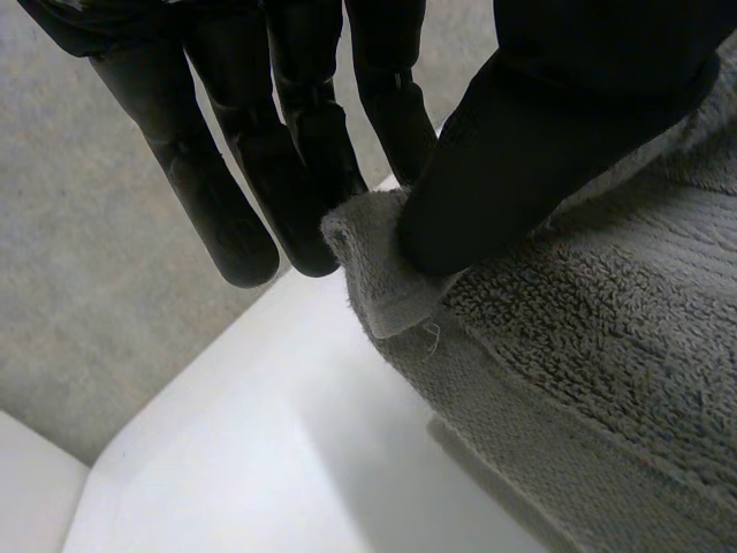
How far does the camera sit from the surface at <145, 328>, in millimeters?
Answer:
507 millimeters
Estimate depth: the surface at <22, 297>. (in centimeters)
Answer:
45.9 centimeters
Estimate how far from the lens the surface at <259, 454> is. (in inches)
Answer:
10.7 inches
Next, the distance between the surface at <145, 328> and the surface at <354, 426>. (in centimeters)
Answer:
37.0 centimeters
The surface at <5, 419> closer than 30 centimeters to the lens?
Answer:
nope
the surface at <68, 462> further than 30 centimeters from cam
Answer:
yep
